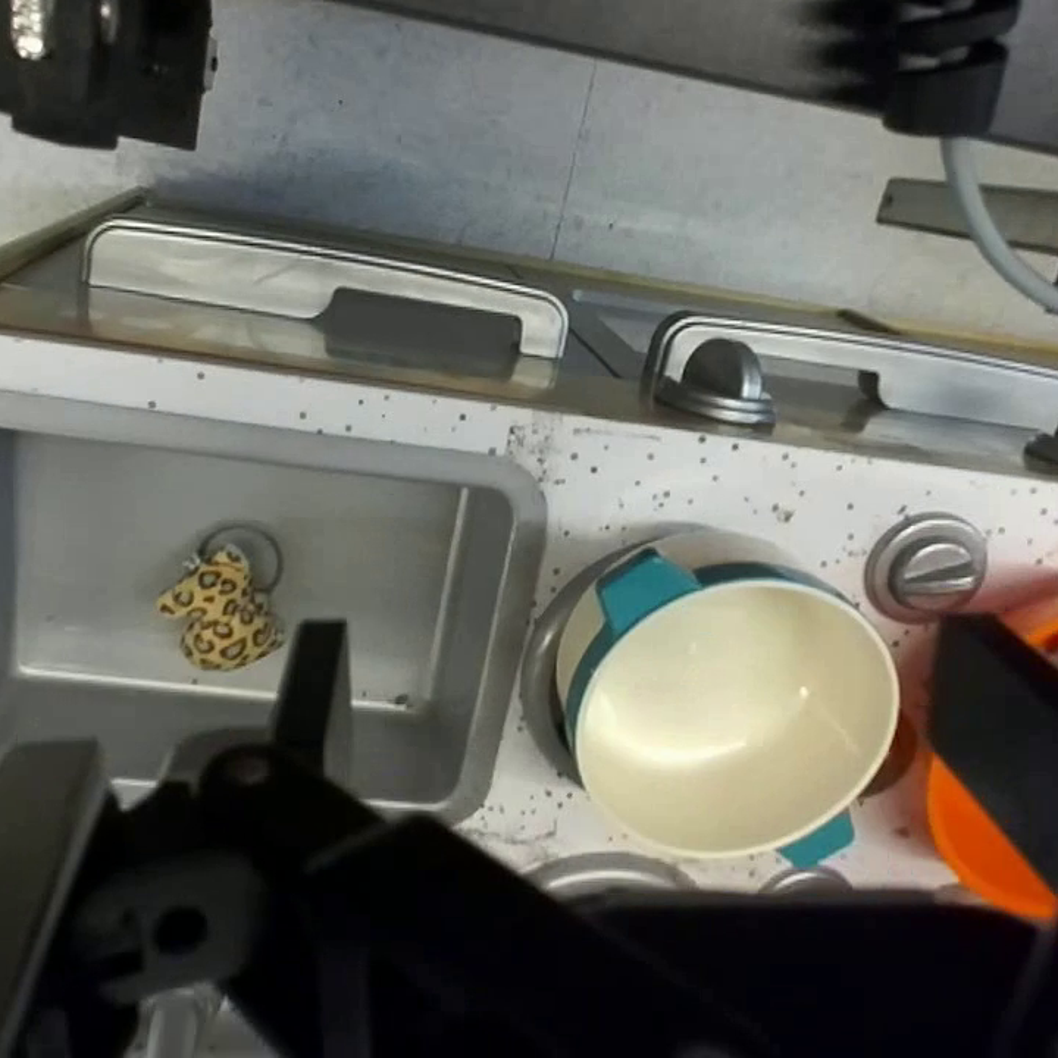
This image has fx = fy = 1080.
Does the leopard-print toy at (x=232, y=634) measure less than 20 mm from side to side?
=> no
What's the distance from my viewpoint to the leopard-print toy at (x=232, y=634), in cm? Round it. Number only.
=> 51
